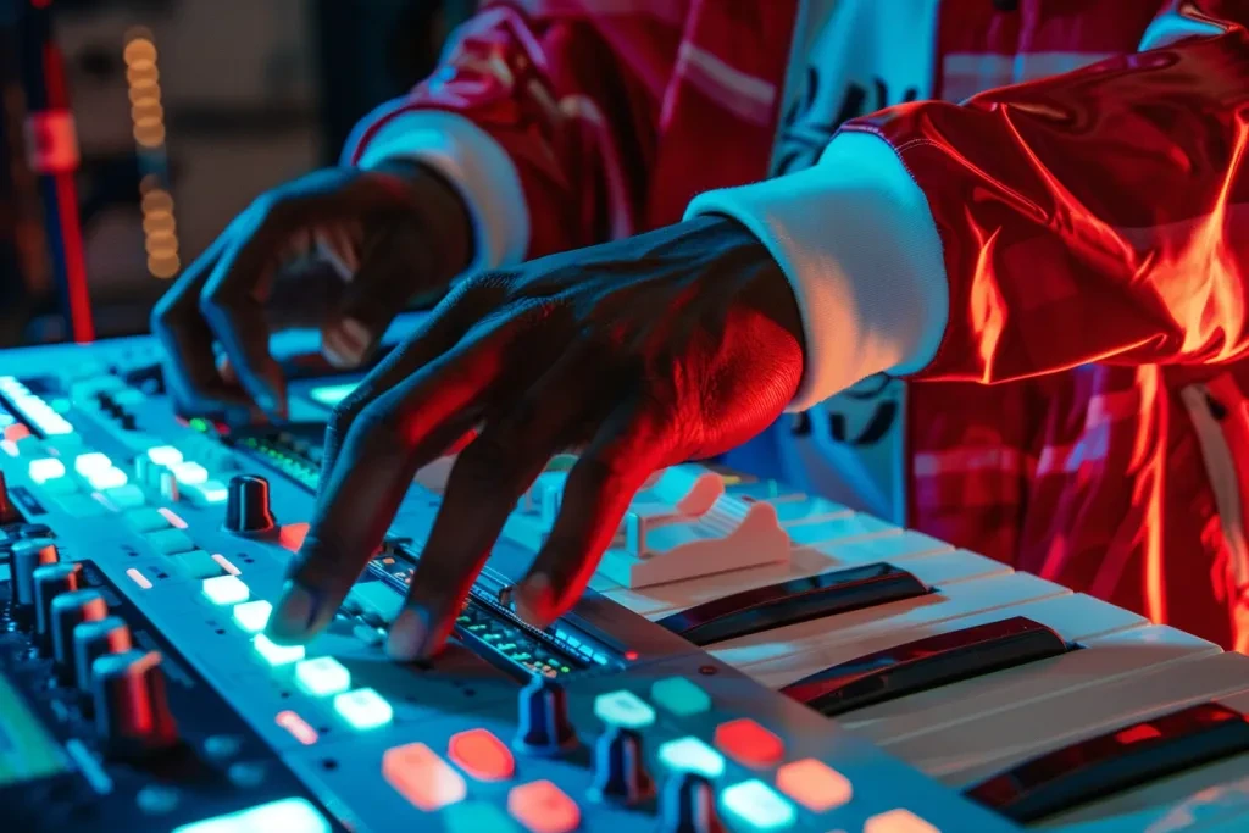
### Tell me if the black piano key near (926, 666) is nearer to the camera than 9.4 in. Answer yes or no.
No

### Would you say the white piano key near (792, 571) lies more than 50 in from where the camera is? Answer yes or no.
No

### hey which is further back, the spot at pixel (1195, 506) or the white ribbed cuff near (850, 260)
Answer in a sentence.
In terms of distance to the camera, between the spot at pixel (1195, 506) and the white ribbed cuff near (850, 260) the larger belongs to the spot at pixel (1195, 506).

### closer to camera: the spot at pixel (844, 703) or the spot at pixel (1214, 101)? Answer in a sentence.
Of the spot at pixel (844, 703) and the spot at pixel (1214, 101), the shallower in depth is the spot at pixel (844, 703).

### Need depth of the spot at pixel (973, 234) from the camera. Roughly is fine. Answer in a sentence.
The camera sees the spot at pixel (973, 234) at a depth of 23 in.

